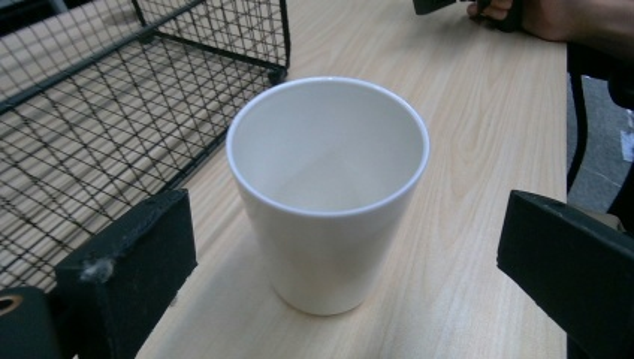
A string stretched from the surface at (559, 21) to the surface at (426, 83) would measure 17.5 centimetres.
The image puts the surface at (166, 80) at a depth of 32.1 centimetres.
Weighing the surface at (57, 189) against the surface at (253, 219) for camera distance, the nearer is the surface at (253, 219).
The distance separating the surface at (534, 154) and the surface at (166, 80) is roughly 33.6 centimetres.
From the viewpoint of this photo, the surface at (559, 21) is 34.6 centimetres away.
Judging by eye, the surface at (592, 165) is 107.1 centimetres from the camera.
